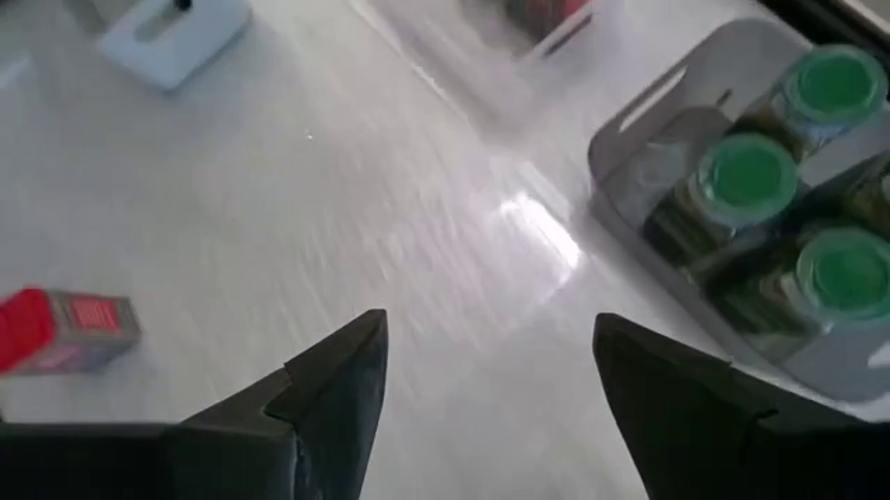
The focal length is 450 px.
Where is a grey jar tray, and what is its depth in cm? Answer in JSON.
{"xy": [687, 109], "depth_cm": 34.1}
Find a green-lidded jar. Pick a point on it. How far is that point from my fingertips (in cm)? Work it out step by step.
Where the fingertips would meet: at (493, 329), depth ≈ 10.9 cm
Green-lidded jar: at (740, 188), depth ≈ 21.9 cm
Ahead = object depth − fingertip depth = 21.9 − 10.9 = 11.0 cm
Right of the fingertips ≈ 13.3 cm
Down from the fingertips ≈ -5.0 cm
Total distance = √(ahead² + right² + down²) = √(11.0² + 13.3² + (-5.0)²) = 18.0 cm
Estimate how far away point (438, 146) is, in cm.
38.3
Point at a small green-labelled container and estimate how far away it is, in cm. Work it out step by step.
Position in the image: (816, 289)
Edge pixels: (790, 244), (823, 334)
Span in the image = √((823 − 790)² + (334 − 244)²) = 96 px
Actual span ≈ 4.6 cm
Depth = focal length × actual span / span in the image = 450 × 4.6 / 96 = 21.6 cm
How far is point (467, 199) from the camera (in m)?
0.368
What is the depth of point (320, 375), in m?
0.071
